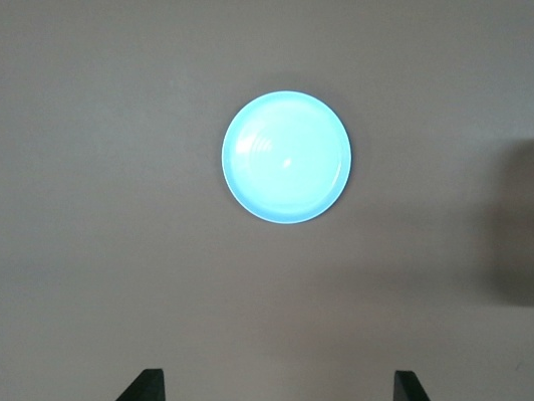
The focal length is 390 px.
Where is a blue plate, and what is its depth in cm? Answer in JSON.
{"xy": [286, 157], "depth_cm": 56.9}
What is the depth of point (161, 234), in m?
0.599
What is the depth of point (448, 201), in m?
0.585
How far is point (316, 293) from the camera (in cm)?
61.5
